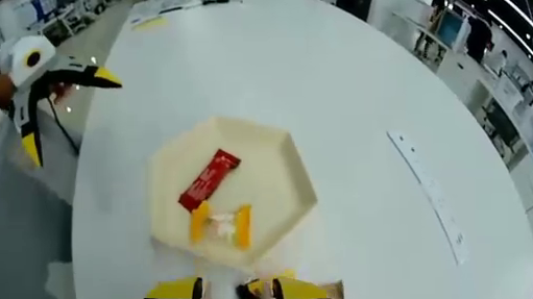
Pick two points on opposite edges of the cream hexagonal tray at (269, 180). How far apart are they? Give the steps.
Actual size ~ 21.0 cm
Edges: (149, 175), (310, 208)
Size in the image = sqrt((310 - 149)**2 + (208 - 175)**2) = 164 px
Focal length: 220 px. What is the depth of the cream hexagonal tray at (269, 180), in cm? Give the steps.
Depth = focal length * actual size / size in the image = 220 * 21.0 / 164 = 28.2 cm
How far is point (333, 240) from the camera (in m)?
0.259
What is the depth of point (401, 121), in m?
0.379
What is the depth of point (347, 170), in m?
0.314
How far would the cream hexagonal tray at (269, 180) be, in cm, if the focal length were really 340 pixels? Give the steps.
Depth = focal length * actual size / size in the image = 340 * 21.0 / 164 = 43.5 cm
